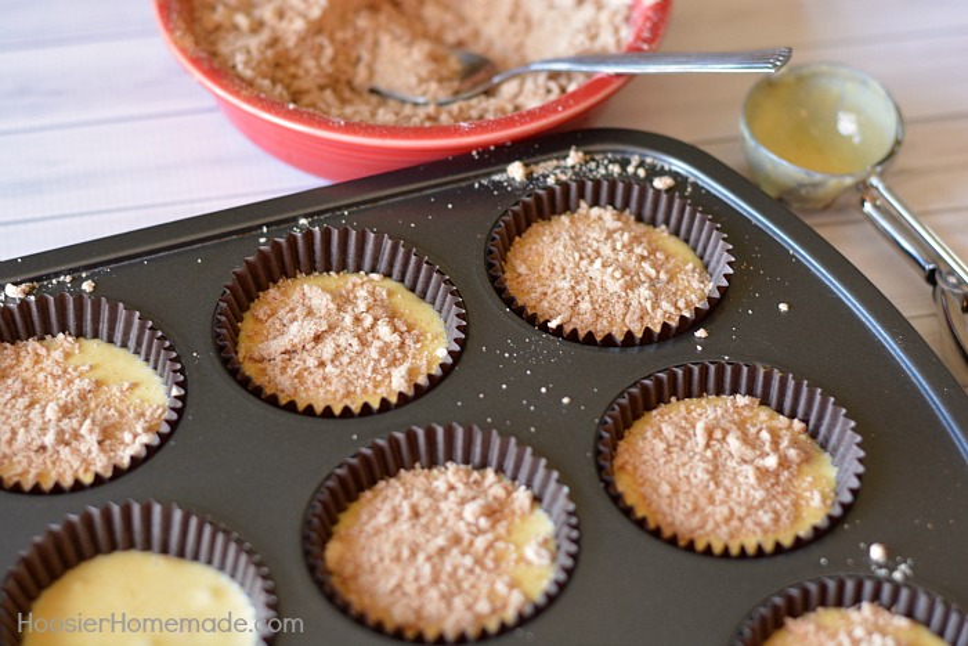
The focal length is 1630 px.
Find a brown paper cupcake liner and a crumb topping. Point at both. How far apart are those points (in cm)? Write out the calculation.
Brown paper cupcake liner: pixel (752, 386), depth: about 46.4 cm
Crumb topping: pixel (441, 552), depth: about 42.9 cm
Offset across the image: about 9.7 cm
Depth offset = 46.4 - 42.9 = 3.5 cm
Straight-line distance = sqrt(offset across the image^2 + depth offset^2) = sqrt(9.7^2 + 3.5^2) = 10.3 cm
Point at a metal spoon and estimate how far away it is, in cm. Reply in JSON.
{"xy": [606, 64], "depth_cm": 51.2}
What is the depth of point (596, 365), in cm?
46.0
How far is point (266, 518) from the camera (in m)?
0.426
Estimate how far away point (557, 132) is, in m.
0.516
